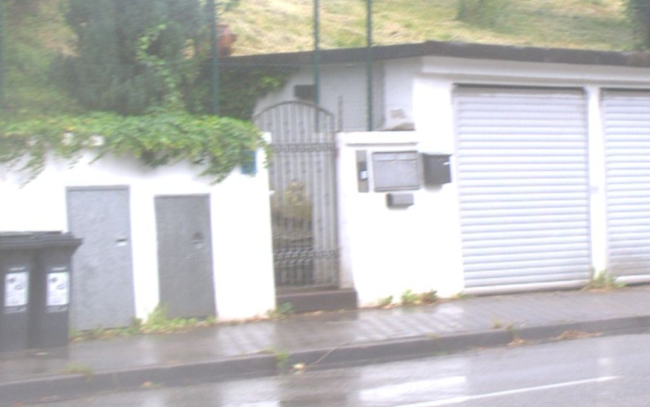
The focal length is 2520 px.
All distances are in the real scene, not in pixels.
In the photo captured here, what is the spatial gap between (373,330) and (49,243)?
5.16 m

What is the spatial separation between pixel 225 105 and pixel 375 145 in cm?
292

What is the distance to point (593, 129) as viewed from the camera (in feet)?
88.6

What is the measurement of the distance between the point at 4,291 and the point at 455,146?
718 cm

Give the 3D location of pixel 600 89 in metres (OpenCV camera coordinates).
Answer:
(2.96, -1.22, 27.17)

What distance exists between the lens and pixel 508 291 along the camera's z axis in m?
25.9

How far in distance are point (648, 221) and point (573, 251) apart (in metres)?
1.51

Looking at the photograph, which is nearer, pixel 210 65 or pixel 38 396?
pixel 38 396

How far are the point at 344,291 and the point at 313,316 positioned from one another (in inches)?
29.5

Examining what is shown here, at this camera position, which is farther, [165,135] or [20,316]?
[165,135]

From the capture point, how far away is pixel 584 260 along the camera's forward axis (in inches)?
1055

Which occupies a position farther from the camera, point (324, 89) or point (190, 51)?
point (324, 89)

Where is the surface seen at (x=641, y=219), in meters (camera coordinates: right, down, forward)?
(3.46, 0.18, 27.68)

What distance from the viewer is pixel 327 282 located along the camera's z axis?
23733 millimetres

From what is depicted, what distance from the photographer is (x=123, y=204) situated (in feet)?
69.8

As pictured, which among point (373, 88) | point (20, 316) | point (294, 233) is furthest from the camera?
point (373, 88)

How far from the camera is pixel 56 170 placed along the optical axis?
67.5 feet

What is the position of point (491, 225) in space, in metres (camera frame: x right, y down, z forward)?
(1.70, 0.22, 25.68)

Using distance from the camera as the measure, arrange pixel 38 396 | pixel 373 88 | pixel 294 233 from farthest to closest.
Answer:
pixel 373 88
pixel 294 233
pixel 38 396

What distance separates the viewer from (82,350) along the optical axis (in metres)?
19.7

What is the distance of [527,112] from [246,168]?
473 cm

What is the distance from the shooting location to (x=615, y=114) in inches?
1077

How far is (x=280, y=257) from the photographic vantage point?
22.8 metres
